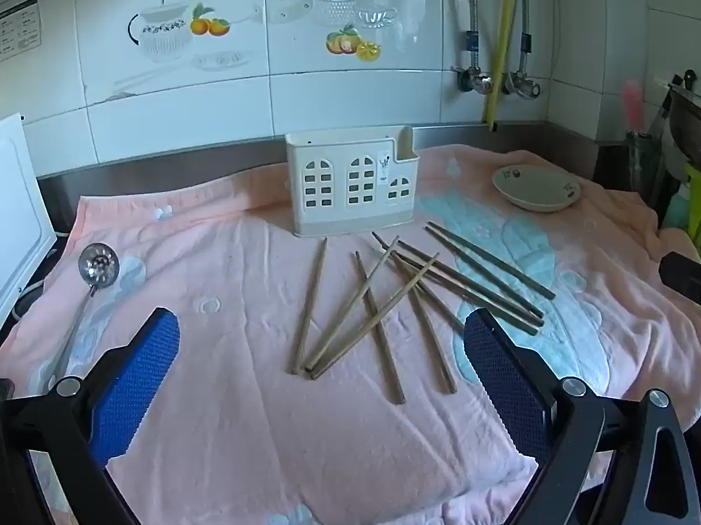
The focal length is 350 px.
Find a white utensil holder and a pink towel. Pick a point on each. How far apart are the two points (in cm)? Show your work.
White utensil holder: at (351, 179), depth ≈ 49.1 cm
Pink towel: at (249, 463), depth ≈ 22.0 cm
Offset in the image plane ≈ 26.1 cm
Depth offset = 49.1 − 22.0 = 27.1 cm
Distance = √(offset in the image plane² + depth offset²) = √(26.1² + 27.1²) = 37.6 cm
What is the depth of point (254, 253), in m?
0.485
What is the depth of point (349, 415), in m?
0.262
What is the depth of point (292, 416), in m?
0.262
